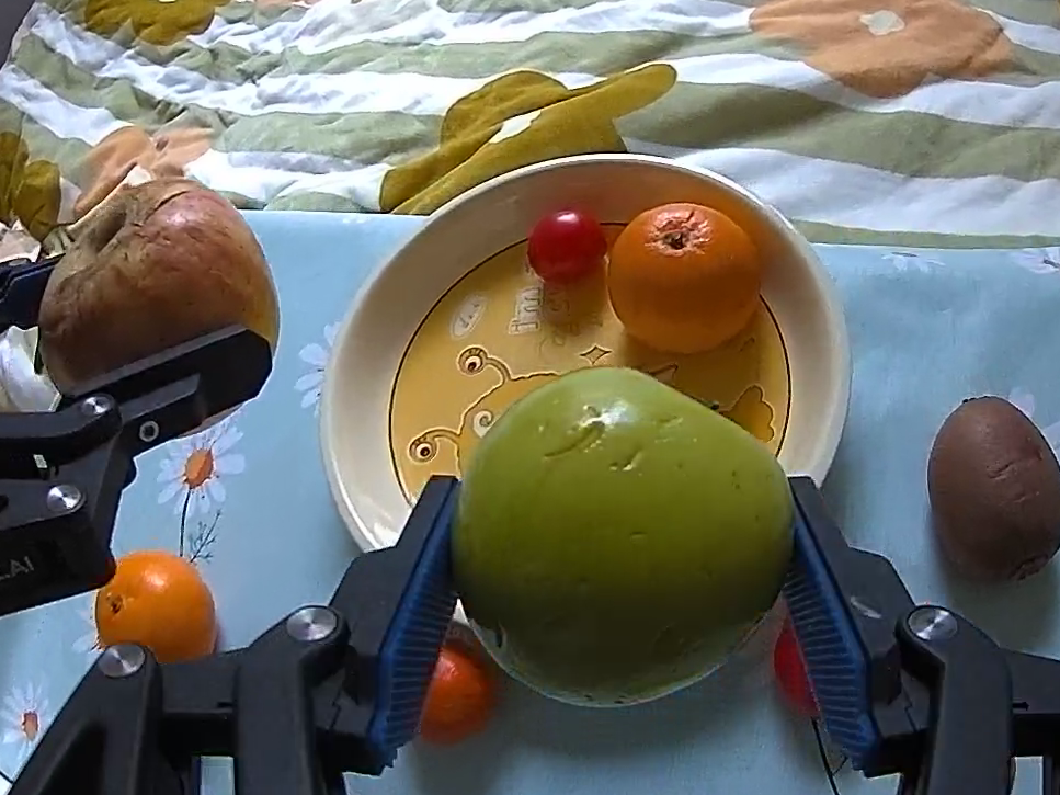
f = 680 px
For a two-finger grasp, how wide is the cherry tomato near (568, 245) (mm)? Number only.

33

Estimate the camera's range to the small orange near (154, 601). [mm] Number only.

203

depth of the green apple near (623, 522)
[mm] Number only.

89

